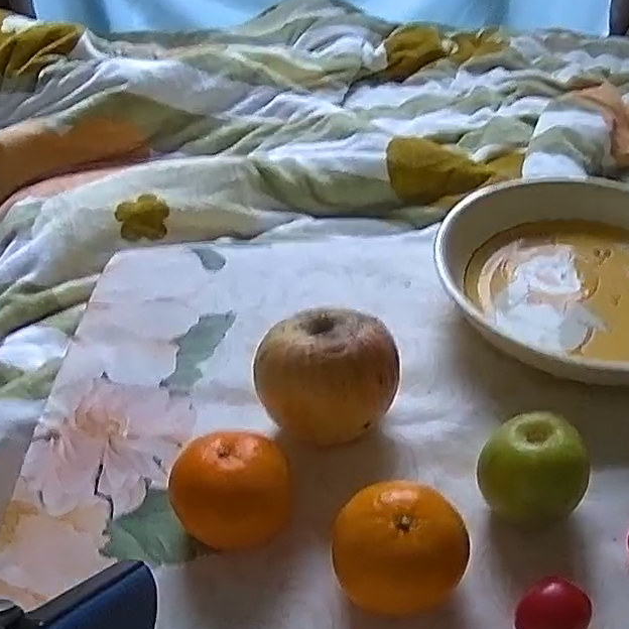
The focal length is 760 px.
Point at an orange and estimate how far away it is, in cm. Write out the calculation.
Location: (399, 547)
Edge pixels: (331, 556), (469, 541)
Size in the image = √((469 − 331)² + (556 − 541)²) = 139 px
Physical size ≈ 5.7 cm
Depth = focal length × physical size / size in the image = 760 × 5.7 / 139 = 31.2 cm
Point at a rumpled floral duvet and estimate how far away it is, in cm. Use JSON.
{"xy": [13, 195], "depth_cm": 89.1}
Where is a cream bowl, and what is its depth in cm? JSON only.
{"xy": [592, 281], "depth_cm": 47.5}
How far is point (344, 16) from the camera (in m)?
1.258
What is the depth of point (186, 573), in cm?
33.4
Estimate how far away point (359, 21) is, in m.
1.259
